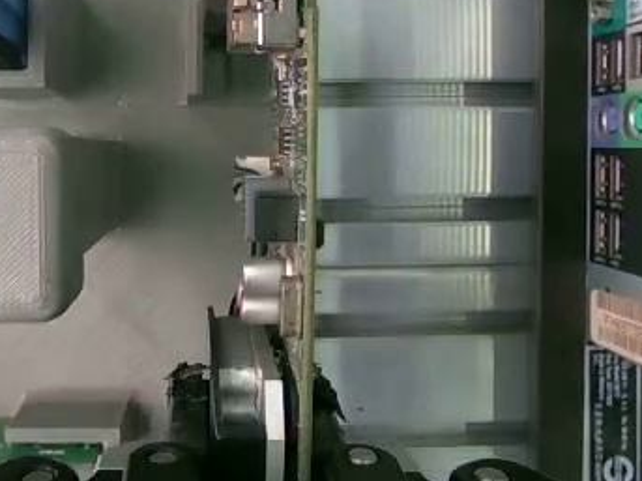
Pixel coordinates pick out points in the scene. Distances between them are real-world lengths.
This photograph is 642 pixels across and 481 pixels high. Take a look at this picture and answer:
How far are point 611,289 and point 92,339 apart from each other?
16.6 centimetres

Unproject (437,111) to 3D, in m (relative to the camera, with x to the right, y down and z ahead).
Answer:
(0.039, -0.045, 0.258)

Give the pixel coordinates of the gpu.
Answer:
(296,150)

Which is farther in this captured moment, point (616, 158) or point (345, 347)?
point (345, 347)

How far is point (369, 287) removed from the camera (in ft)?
0.861

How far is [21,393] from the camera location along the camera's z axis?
241 millimetres

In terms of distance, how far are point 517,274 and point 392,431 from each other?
70 millimetres

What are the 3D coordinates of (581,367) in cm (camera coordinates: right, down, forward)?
(8.4, 4.1, 25.9)

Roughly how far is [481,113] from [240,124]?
84mm

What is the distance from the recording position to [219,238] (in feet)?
0.808

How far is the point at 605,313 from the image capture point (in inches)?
9.62

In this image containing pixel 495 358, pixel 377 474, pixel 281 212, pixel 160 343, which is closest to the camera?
pixel 377 474

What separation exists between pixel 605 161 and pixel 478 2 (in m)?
0.068

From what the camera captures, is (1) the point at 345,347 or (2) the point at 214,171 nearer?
(2) the point at 214,171

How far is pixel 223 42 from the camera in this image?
0.703 ft

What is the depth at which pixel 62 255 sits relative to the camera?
0.105m

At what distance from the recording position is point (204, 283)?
24.7 centimetres

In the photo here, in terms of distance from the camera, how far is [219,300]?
0.817ft
